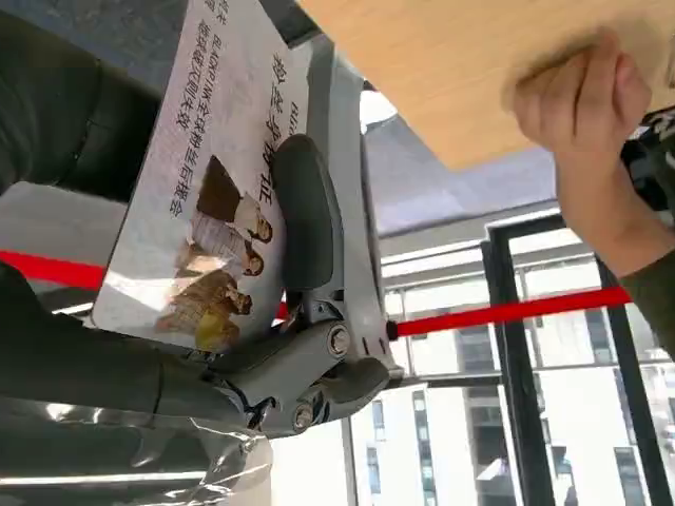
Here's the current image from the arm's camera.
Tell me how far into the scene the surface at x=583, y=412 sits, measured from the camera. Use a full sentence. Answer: From the viewpoint of this photo, the surface at x=583, y=412 is 3.28 meters away.
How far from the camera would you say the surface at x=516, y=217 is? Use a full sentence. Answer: From the lens, the surface at x=516, y=217 is about 3.21 meters away.
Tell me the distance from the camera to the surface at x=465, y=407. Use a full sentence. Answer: The range from the camera to the surface at x=465, y=407 is 3.57 meters.
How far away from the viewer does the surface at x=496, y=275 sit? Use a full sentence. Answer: Relative to the camera, the surface at x=496, y=275 sits at a depth of 3.45 meters.
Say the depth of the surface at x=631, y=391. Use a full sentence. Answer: Along the camera's viewing axis, the surface at x=631, y=391 is 3.13 meters out.
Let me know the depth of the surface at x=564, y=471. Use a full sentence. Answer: The picture puts the surface at x=564, y=471 at a depth of 3.26 meters.
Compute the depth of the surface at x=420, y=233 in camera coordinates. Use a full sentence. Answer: The surface at x=420, y=233 lies at roughly 3.49 meters from the camera.
